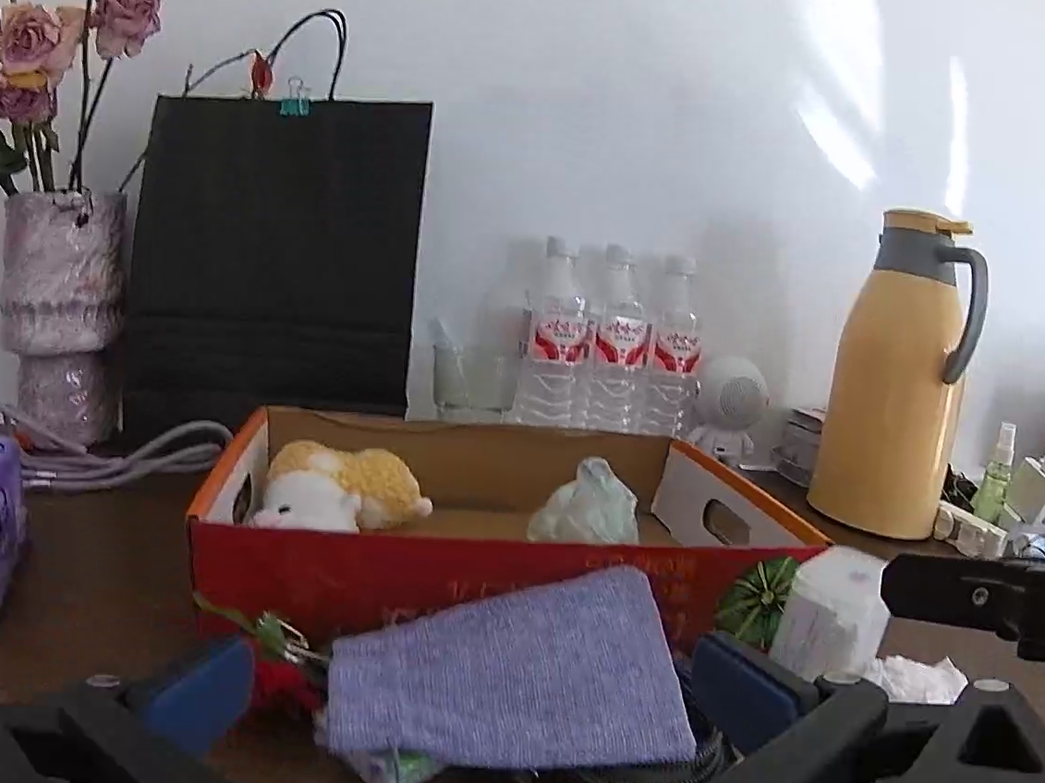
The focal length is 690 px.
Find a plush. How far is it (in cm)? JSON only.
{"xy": [376, 476], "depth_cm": 45.1}
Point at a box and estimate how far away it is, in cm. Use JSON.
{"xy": [484, 476], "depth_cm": 53.0}
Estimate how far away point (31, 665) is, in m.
0.269
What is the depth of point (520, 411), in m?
0.680
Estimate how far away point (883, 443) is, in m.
0.562
